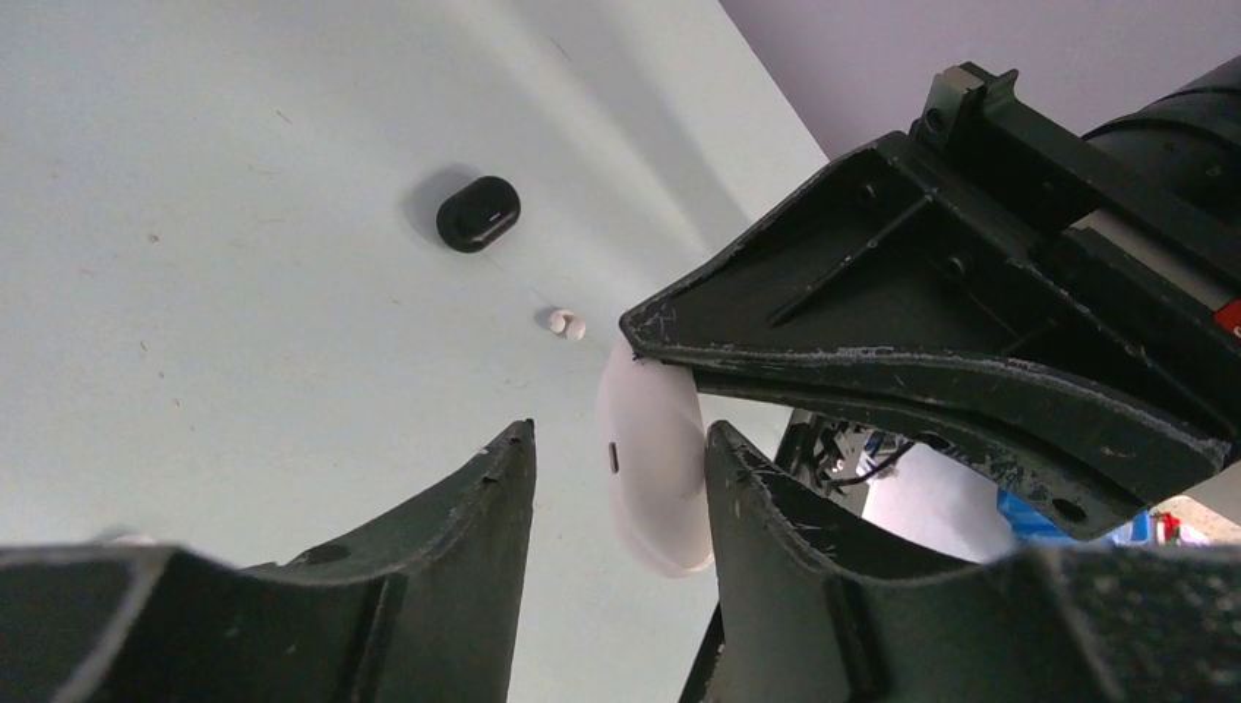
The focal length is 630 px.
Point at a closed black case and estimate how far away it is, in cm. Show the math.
Pixel: (477, 213)
Endpoints: (441, 239), (514, 190)
Apparent size = √((514 − 441)² + (239 − 190)²) = 88 px
Actual size ≈ 6.2 cm
Distance from the camera = focal length × actual size ÷ apparent size = 630 × 6.2 ÷ 88 = 44.4 cm
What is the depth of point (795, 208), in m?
0.164
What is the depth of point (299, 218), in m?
0.370
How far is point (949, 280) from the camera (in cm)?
15.3
